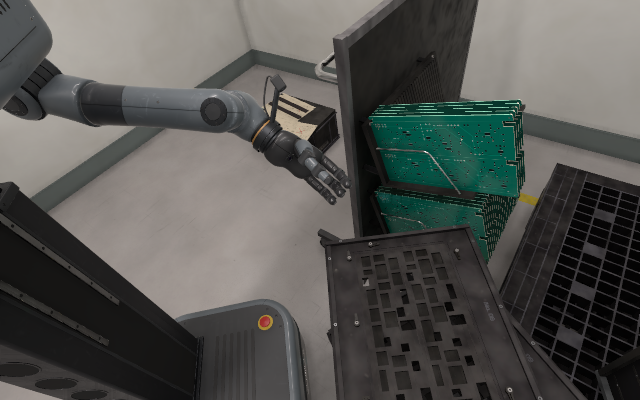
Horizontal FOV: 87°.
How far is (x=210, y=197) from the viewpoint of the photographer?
1.81 m

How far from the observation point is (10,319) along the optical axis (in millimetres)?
469

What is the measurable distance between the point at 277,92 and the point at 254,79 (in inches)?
84.87

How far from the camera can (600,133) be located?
1.57 metres

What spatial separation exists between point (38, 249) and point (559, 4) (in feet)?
6.00

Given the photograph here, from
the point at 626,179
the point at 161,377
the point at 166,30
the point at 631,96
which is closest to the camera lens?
the point at 161,377

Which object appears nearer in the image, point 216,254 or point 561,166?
point 561,166

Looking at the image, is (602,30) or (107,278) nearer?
(107,278)

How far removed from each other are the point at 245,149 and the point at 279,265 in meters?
0.85

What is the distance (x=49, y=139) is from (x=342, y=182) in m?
1.91

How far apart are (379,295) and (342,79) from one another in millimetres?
397

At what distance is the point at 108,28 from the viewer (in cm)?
182.4

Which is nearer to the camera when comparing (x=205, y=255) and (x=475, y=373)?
(x=475, y=373)

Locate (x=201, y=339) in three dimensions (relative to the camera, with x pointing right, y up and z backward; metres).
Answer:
(-0.363, -0.428, -1.042)

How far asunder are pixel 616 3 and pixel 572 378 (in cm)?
132.4

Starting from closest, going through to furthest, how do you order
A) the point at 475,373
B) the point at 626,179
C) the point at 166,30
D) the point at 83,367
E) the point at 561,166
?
the point at 475,373
the point at 83,367
the point at 561,166
the point at 626,179
the point at 166,30

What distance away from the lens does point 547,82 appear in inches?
61.71

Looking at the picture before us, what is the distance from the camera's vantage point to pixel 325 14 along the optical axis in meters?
2.03

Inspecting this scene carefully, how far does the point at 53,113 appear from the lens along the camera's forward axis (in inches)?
22.54

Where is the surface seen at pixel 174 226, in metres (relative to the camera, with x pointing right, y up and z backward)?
(-0.731, -0.133, -1.709)

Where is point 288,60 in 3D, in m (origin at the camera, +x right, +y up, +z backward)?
(-0.229, 1.016, -2.475)

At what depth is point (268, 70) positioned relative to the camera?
103.54 inches

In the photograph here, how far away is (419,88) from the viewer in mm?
823
